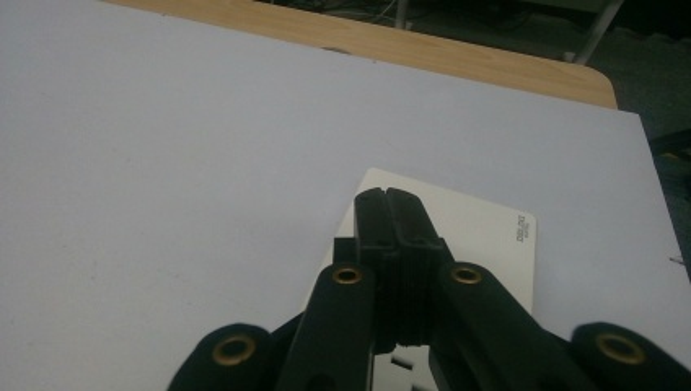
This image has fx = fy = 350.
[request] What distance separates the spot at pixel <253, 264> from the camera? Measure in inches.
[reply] 6.7 in
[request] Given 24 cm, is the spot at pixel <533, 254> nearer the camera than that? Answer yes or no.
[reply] Yes
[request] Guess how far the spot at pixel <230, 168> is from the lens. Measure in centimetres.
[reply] 20.9 cm
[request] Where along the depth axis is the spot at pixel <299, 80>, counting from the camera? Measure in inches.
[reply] 10.6 in
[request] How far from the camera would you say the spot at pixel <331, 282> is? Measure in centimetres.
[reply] 7.0 cm
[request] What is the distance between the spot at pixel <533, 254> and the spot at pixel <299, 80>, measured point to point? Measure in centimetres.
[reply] 20.0 cm
